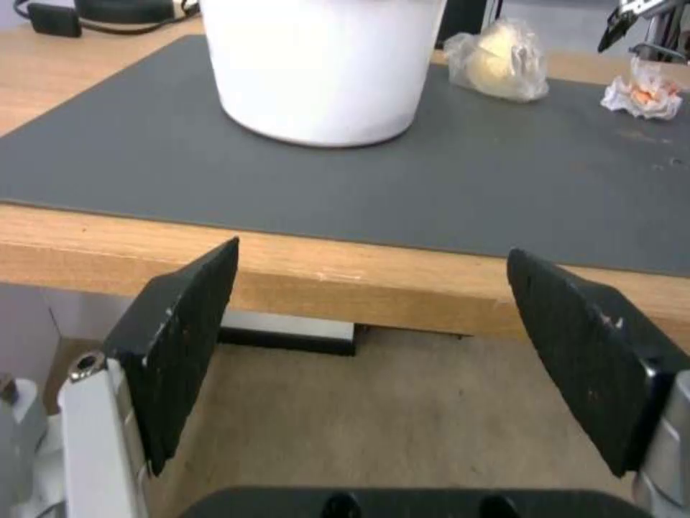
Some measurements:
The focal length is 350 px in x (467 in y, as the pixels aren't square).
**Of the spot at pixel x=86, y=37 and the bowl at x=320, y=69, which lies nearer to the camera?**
The bowl at x=320, y=69

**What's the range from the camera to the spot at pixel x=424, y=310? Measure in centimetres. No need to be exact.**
Approx. 18 cm

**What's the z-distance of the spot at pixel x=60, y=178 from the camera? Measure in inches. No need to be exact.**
Approx. 8 in

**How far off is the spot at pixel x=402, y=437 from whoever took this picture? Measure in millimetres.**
Approx. 1013 mm

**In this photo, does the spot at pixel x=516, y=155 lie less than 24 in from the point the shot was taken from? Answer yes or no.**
Yes

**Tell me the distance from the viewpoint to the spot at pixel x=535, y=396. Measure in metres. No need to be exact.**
Approx. 1.14 m

